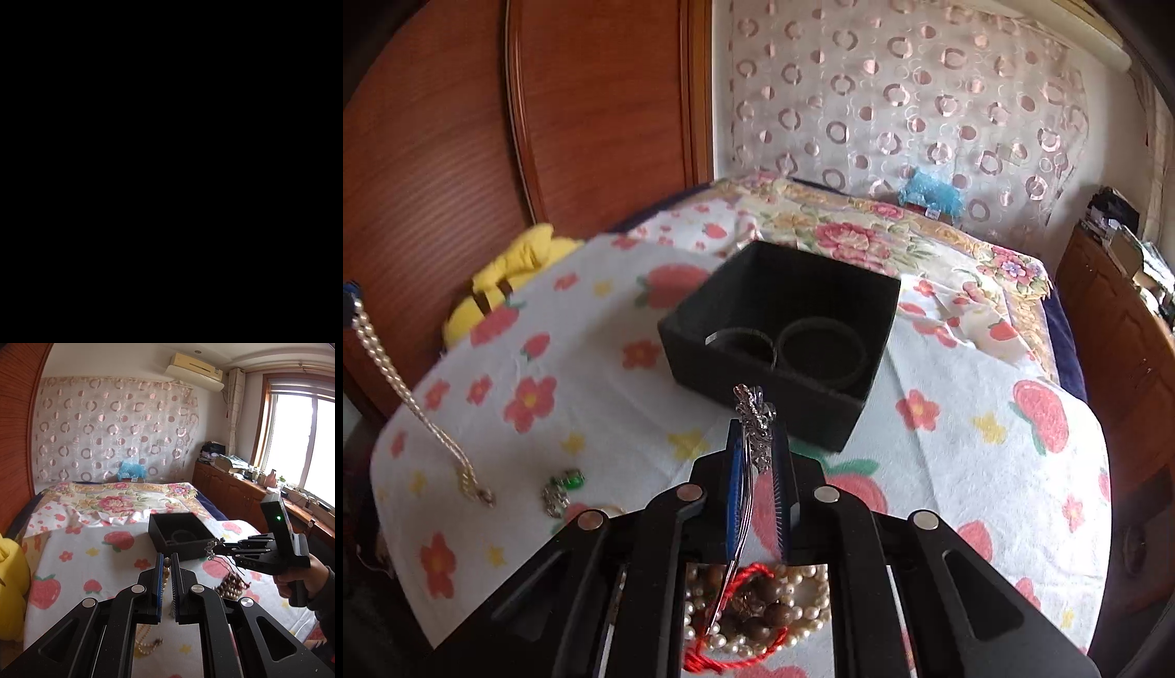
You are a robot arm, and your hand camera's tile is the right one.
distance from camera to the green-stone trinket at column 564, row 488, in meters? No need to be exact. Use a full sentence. The depth of the green-stone trinket at column 564, row 488 is 0.16 m.
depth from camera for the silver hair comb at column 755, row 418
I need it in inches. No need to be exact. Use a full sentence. The distance between the lens and the silver hair comb at column 755, row 418 is 5 in.
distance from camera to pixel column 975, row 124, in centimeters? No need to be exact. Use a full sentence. Pixel column 975, row 124 has a depth from the camera of 113 cm.
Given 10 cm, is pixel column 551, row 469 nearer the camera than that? No
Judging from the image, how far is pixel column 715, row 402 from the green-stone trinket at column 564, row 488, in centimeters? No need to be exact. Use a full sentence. The straight-line distance between pixel column 715, row 402 and the green-stone trinket at column 564, row 488 is 12 cm.
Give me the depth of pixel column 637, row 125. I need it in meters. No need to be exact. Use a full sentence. Seen from the camera, pixel column 637, row 125 lies at a depth of 0.84 m.
